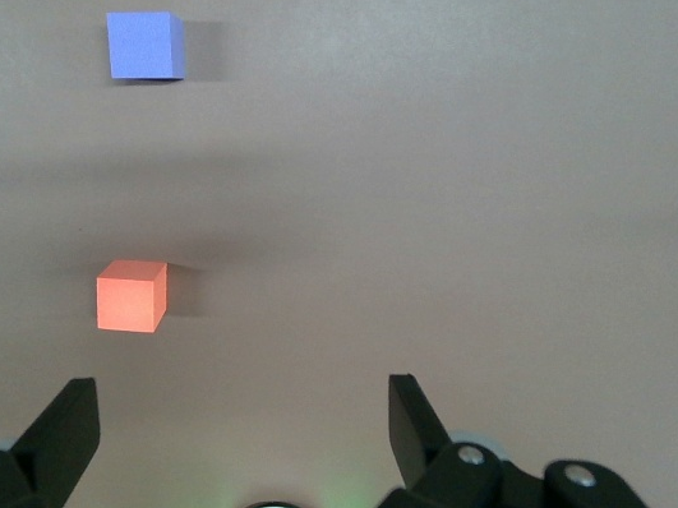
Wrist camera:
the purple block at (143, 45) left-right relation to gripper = Left.
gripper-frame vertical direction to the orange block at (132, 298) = Down.
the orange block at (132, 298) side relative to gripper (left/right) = Left.
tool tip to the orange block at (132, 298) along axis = 14 in.
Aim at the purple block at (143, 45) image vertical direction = Up.
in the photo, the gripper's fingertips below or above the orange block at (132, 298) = Below.
